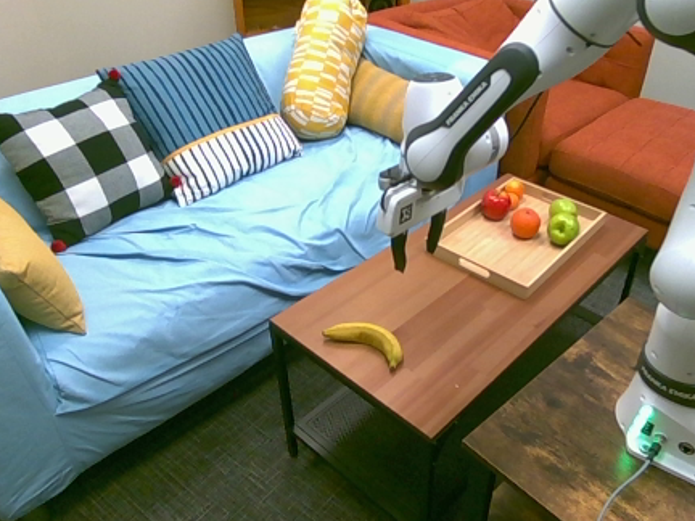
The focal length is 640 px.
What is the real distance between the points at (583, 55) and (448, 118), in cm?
19.0
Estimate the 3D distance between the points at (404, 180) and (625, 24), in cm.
41.8
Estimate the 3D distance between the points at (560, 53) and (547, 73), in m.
0.028
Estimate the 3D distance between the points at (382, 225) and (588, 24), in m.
0.460
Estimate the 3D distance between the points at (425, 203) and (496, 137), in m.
0.193
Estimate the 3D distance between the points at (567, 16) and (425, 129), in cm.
24.1
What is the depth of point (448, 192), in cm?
114.4
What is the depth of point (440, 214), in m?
1.167
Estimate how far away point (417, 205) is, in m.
1.089
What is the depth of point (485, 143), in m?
0.946
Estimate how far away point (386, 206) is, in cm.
104.4
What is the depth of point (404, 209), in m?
1.066
